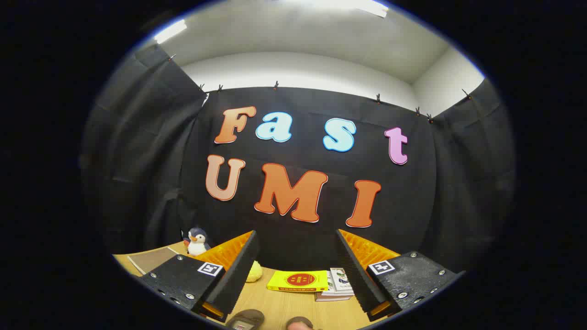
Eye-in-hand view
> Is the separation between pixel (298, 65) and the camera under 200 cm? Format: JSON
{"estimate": true}
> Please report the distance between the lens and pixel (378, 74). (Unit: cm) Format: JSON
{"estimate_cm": 109.7}
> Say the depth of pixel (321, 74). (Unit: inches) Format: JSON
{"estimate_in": 44.1}
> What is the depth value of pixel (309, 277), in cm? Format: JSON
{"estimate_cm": 53.1}
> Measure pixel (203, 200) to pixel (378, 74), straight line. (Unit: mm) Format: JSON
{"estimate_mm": 2076}
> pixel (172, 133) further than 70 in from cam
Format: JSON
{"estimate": false}
